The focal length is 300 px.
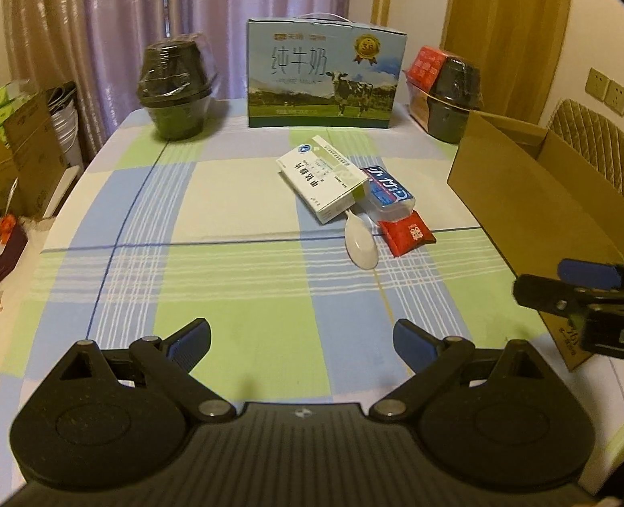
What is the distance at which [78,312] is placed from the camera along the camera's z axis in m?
0.23

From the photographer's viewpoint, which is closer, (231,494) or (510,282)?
(231,494)

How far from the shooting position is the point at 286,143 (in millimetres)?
461

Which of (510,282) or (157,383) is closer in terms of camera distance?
(157,383)

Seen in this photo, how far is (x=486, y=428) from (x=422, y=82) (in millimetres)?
610

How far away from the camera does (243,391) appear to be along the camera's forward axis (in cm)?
20.5

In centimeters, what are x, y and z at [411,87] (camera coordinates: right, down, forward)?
(21.5, -35.2, 54.6)

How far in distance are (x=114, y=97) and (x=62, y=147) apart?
0.37m

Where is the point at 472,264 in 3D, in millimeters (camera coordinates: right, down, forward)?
(187, 14, 316)

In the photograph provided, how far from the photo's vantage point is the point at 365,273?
0.974ft

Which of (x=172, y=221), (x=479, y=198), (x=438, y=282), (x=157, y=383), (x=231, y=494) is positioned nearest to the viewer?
(x=231, y=494)

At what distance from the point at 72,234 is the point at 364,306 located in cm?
36.1

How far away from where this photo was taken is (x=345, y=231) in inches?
13.20

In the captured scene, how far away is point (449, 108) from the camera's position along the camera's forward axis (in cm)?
46.8

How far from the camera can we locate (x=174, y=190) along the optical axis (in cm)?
36.2

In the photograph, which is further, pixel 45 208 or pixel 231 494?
pixel 45 208

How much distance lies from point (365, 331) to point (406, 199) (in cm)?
16.8

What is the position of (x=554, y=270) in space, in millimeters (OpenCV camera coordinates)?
(258, 19, 242)

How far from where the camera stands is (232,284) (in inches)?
10.77

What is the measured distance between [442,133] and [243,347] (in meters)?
0.53

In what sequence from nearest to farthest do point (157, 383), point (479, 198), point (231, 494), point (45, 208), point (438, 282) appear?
1. point (231, 494)
2. point (157, 383)
3. point (438, 282)
4. point (479, 198)
5. point (45, 208)

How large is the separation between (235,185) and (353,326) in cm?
23.8

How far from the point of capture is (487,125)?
1.018ft
